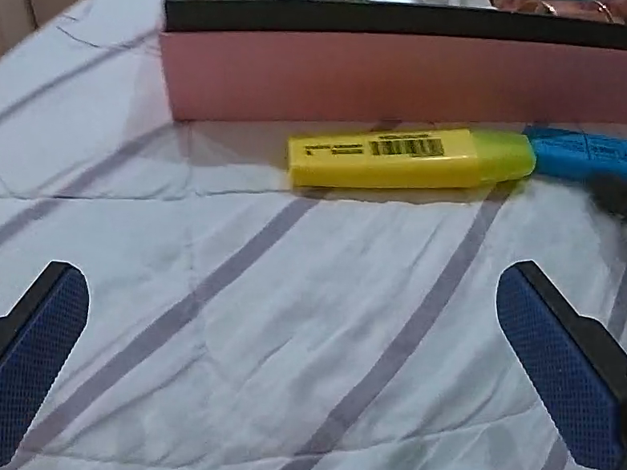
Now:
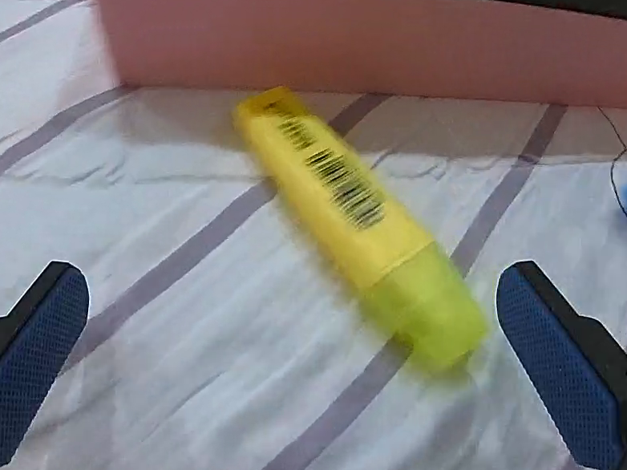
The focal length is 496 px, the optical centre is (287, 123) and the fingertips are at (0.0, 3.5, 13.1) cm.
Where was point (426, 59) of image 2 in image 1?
[430, 90]
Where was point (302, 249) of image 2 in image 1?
[345, 240]
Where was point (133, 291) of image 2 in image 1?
[209, 280]
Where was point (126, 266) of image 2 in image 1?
[200, 261]
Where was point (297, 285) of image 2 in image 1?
[344, 268]
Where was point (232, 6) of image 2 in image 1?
[274, 50]
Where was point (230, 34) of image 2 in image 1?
[271, 73]
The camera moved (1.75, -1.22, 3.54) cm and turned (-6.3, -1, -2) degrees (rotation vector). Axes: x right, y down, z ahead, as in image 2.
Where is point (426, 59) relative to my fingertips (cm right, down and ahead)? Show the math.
Same point in image 1: (430, 90)
Lens distortion: small
Corrected for the turn = (430, 90) rotated by (6.3, 1, 2) degrees = (443, 40)
Parallax in y = 40 − 59 = -19 px
Pixels from centre = 40 − 123 = -83 px
Depth = (focal length × move down − pixels from centre × move ahead) / parallax = (496 × (-1.22) − (-83) × 3.54) / (-19) = (-605.12 − (-293.82)) / (-19) = -311.3 / (-19) = 16.4 cm
Right of the camera ≈ 4.8 cm
Down from the camera ≈ -2.2 cm
From the fingertips = (right, down, depth) − fingertips = (4.8, -2.2, 16.4) − (0.0, 3.5, 13.1) = (4.8, -5.7, 3.3) cm
If I closed now, would that point be between the fingertips? no
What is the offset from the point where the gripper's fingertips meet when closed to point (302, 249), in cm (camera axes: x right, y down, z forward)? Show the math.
Same point in image 1: (345, 240)
Lens distortion: small
Corrected for the turn = (345, 240) rotated by (6.3, 1, 2) degrees = (349, 186)
Parallax in y = 186 − 249 = -63 px
Pixels from centre = 186 − 123 = 63 px
Depth = (focal length × move down − pixels from centre × move ahead) / parallax = (496 × (-1.22) − 63 × 3.54) / (-63) = (-605.12 − 223.02) / (-63) = -828.14 / (-63) = 13.1 cm
Right of the camera = (x − centre x) × depth / focal length = (302 − 287) × 13.1 / 496 = 0.4 cm
Down from the camera = (y − centre y) × depth / focal length = (249 − 123) × 13.1 / 496 = 3.3 cm
From the fingertips = (right, down, depth) − fingertips = (0.4, 3.3, 13.1) − (0.0, 3.5, 13.1) = (0.4, -0.2, 0.0) cm
If I closed now, would that point be between the fingertips? yes
